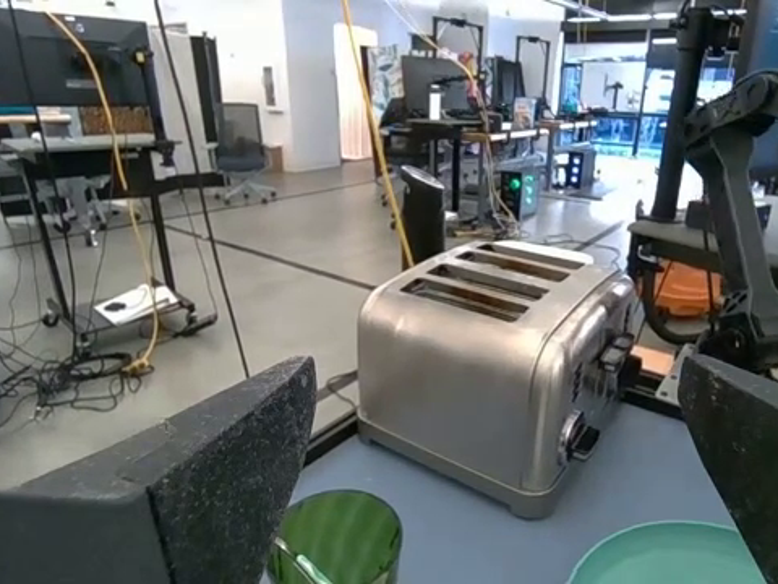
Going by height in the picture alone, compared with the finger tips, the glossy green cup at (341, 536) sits lower.
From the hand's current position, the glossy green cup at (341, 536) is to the left.
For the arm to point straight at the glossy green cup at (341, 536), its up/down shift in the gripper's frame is 235 millimeters down.
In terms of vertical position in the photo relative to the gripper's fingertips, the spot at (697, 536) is further down.
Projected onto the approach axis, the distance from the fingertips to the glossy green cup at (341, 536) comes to 200 millimeters.
